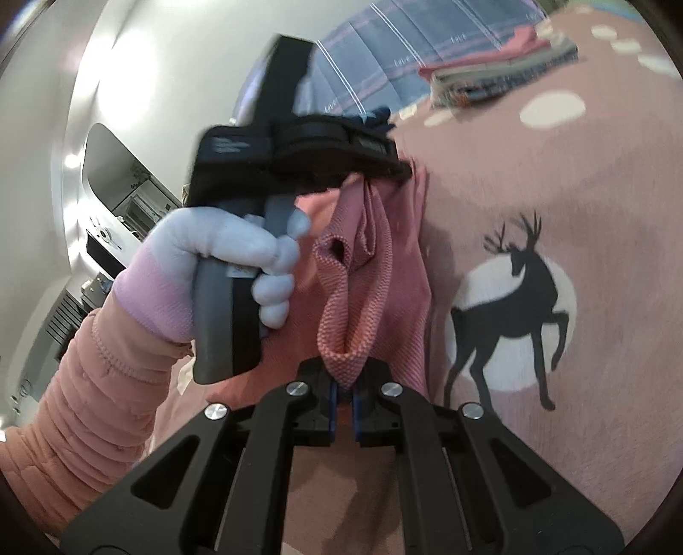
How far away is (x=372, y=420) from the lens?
2.85 inches

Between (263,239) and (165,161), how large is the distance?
6.786ft

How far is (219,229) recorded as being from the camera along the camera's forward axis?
0.372 ft

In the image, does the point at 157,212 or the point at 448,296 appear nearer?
the point at 448,296

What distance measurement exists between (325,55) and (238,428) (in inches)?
49.12

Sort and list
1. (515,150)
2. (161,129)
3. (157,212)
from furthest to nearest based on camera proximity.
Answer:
(157,212) > (161,129) > (515,150)

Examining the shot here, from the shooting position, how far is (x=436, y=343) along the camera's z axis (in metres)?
0.119

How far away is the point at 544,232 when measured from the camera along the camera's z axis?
0.107m

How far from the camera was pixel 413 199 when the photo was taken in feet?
0.659

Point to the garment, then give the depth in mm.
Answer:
[354,299], 118 mm

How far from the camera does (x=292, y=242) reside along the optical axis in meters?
0.145

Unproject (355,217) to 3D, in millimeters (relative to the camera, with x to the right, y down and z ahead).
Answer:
(7, -28, 137)

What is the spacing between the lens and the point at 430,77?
9.45 inches

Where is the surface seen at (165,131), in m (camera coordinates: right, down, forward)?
(-1.243, -0.981, 1.343)

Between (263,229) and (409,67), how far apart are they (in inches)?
38.34

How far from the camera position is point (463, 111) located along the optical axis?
0.256 metres

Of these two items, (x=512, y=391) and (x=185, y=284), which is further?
(x=185, y=284)

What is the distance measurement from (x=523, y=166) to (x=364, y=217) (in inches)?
4.75
